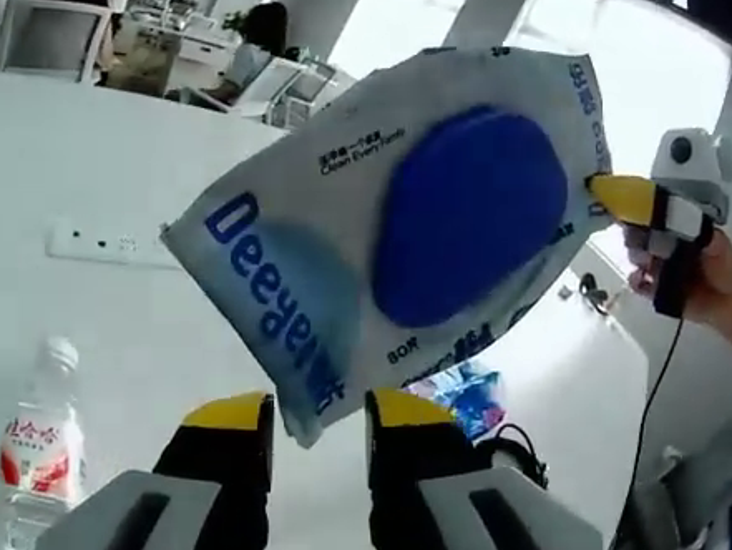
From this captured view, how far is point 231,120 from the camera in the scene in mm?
780

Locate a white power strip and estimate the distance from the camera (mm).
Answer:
(103, 245), 290 mm

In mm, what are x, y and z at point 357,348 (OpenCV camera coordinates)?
(-3, 25, 120)

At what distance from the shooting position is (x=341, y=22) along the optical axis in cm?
370.2

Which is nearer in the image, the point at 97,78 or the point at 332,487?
the point at 332,487

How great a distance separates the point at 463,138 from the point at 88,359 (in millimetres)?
289

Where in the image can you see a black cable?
(510, 444)

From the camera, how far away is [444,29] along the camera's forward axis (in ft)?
8.820

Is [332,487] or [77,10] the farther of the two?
[77,10]

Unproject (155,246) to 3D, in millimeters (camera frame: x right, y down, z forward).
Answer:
(-230, -27, 334)

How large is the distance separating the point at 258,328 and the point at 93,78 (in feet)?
5.532

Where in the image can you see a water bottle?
[37, 449]

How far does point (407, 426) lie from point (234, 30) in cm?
375.9

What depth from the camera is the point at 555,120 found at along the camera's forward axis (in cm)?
13.8

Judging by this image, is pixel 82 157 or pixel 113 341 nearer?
pixel 113 341

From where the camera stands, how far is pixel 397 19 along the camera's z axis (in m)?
3.095

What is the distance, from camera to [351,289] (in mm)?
112

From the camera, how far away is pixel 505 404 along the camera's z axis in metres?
0.450

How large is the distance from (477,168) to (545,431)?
1.597ft

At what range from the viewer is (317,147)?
3.76 inches

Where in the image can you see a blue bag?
(452, 391)
